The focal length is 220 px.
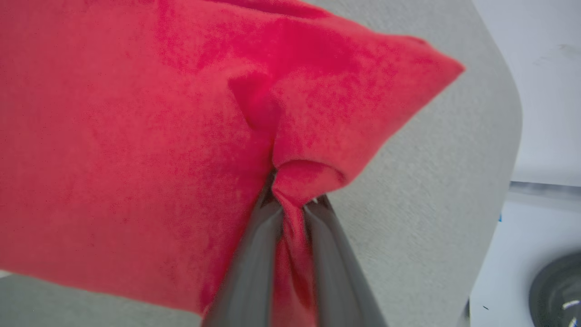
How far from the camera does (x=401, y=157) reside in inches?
7.04

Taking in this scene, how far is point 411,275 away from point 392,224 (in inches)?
2.09

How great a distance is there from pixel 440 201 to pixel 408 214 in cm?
3.9

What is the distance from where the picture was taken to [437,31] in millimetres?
192

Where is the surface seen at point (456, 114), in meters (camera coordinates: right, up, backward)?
(0.154, 0.044, -0.202)

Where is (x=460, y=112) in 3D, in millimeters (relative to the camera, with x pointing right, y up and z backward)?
(159, 46, -203)

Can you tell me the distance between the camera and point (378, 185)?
17.1cm

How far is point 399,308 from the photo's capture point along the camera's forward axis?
0.618ft

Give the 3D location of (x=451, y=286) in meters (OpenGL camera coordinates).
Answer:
(0.161, -0.124, -0.215)

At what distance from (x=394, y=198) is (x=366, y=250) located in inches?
1.88

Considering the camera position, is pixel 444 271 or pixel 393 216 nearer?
pixel 393 216

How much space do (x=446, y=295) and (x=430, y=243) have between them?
66 millimetres

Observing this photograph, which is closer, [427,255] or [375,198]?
[375,198]

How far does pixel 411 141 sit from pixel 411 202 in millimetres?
52

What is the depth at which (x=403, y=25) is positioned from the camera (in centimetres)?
17.4

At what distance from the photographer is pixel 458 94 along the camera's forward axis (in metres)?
0.202

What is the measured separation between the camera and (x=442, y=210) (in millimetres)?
202

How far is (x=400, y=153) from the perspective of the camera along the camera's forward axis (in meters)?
0.177

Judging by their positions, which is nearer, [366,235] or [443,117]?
[366,235]

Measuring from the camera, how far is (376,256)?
0.576ft

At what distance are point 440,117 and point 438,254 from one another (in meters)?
0.124
